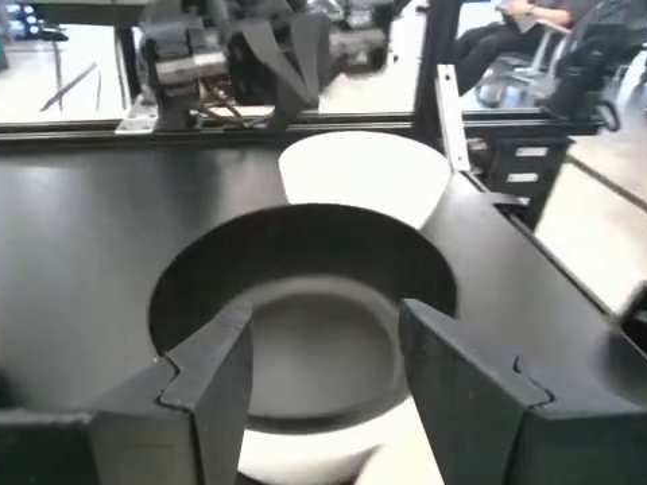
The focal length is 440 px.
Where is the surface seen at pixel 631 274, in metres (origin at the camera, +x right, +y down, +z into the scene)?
(1.199, 0.125, 1.791)

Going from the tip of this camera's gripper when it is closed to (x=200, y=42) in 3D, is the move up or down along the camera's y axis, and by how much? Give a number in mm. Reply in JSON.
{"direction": "up", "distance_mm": 156}

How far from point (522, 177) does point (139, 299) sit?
24.70 inches

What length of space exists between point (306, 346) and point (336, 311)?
0.032m

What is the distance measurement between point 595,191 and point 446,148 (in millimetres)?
2158

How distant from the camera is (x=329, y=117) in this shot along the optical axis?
0.688 m

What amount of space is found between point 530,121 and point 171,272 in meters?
0.640

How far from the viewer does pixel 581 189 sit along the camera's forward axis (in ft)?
7.878

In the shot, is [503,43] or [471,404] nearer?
[471,404]

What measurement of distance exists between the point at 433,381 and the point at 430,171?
37.4 centimetres

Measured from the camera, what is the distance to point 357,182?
1.596 feet

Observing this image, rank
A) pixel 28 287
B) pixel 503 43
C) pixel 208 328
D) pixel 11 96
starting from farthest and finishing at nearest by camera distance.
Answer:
pixel 11 96 → pixel 503 43 → pixel 28 287 → pixel 208 328

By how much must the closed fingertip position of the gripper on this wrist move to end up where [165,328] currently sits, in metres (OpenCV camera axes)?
(-0.087, 0.026, 0.118)

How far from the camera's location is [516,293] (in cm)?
38.1

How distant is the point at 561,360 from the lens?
321mm

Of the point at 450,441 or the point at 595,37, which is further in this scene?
the point at 595,37

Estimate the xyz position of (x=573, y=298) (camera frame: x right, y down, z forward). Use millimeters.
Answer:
(207, 47, 378)

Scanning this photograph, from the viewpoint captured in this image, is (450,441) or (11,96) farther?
(11,96)

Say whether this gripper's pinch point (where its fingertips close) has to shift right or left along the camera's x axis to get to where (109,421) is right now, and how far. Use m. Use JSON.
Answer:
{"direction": "left", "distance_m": 0.020}

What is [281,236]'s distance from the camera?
0.299 meters

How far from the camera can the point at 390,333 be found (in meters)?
0.278

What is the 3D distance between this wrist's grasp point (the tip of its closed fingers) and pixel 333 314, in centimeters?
18.7

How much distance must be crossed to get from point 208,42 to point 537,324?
320 millimetres

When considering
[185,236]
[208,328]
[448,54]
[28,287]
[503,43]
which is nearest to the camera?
[208,328]

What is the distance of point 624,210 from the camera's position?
7.287ft

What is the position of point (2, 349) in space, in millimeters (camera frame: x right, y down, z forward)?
(-229, 77, 290)

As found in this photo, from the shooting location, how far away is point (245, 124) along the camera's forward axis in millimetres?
636
